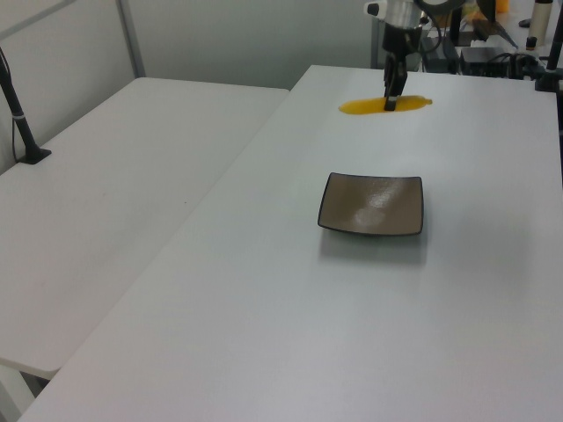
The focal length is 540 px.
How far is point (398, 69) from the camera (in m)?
1.098
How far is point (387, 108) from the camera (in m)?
1.180
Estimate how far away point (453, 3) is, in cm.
91.2
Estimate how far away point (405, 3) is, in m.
1.034
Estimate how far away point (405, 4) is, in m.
1.034
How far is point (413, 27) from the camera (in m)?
1.071
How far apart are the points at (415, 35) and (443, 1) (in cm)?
16.5
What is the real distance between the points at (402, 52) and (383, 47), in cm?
4.3
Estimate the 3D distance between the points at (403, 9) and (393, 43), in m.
0.071
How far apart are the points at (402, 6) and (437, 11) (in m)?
0.121
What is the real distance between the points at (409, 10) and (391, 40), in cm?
6.9
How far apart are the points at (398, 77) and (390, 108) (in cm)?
9.7
